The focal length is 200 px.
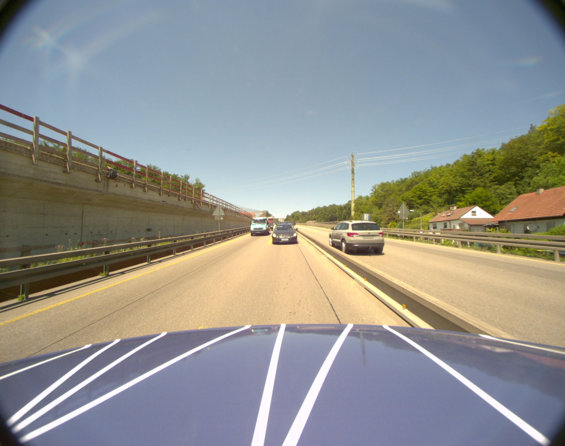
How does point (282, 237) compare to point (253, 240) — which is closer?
point (282, 237)

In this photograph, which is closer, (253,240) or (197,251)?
(197,251)

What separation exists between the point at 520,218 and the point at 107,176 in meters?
46.8

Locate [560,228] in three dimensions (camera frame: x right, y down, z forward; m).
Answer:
(29.04, 0.36, 20.81)

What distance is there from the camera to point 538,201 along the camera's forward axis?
1117 inches

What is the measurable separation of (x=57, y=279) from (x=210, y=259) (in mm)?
5225

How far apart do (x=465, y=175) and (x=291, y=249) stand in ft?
240

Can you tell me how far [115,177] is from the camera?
10.3 meters

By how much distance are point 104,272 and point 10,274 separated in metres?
3.23

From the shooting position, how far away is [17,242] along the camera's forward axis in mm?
7534

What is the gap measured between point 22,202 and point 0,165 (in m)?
1.89

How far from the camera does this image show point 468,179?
57.7 m

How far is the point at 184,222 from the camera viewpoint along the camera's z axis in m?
20.2

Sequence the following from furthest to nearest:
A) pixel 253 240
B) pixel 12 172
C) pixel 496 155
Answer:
pixel 496 155
pixel 253 240
pixel 12 172

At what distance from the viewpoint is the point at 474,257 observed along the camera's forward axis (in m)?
8.84

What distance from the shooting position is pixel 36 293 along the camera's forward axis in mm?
5286

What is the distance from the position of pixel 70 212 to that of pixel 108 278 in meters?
5.62

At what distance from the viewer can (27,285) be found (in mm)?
4236

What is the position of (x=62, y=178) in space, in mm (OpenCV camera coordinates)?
(-9079, -1907, 8136)

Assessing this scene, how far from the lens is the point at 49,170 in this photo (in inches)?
303

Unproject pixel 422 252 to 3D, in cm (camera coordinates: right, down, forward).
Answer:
(723, 142, 1036)

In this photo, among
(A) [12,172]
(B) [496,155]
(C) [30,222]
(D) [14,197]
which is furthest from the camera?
(B) [496,155]

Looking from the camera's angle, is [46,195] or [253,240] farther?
[253,240]
